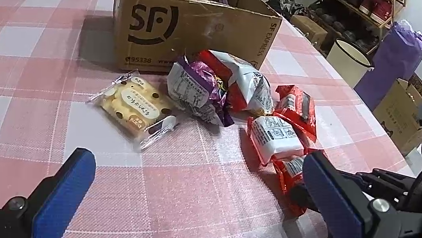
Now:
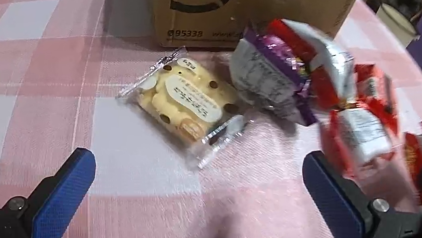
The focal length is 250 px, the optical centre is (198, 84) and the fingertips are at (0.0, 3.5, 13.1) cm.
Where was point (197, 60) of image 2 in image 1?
[146, 79]
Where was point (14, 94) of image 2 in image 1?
[9, 95]
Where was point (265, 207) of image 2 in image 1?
[192, 182]
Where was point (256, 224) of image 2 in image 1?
[184, 193]
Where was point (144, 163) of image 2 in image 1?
[103, 146]
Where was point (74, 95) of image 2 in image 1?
[55, 99]
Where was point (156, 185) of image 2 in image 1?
[111, 161]
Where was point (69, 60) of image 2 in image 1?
[52, 74]
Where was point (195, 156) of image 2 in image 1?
[139, 143]
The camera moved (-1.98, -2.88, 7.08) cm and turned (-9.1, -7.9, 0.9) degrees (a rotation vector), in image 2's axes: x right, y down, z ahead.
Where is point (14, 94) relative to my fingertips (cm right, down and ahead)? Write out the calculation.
In image 1: (9, 95)
Lens distortion: too large to triangulate
Estimated depth ≈ 16.9 cm
Right of the camera ≈ -15.6 cm
Down from the camera ≈ 0.9 cm
Offset = (right, down, depth) − fingertips = (-15.6, 0.9, 16.9) − (0.0, 3.5, 13.1) = (-15.6, -2.6, 3.8) cm
Between the fingers? no
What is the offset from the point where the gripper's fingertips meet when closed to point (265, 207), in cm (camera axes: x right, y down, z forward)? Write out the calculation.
In image 1: (192, 182)
Lens distortion: too large to triangulate
Estimated depth ≈ 14.4 cm
Right of the camera ≈ 4.4 cm
Down from the camera ≈ 8.0 cm
Offset = (right, down, depth) − fingertips = (4.4, 8.0, 14.4) − (0.0, 3.5, 13.1) = (4.4, 4.5, 1.3) cm
Between the fingers? no
